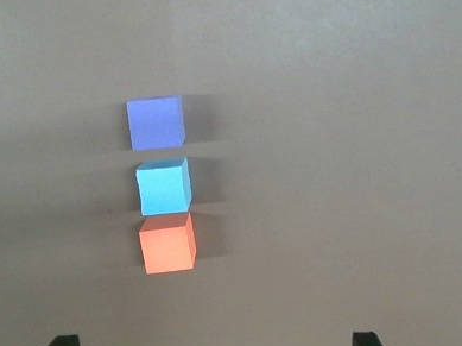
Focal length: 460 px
In the real world, how wide is the blue block at pixel column 156, row 118 in cm? Return JSON.
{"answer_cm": 6.4}
please estimate depth for the orange block at pixel column 166, row 236
Answer in cm. Return JSON.
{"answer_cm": 59.5}
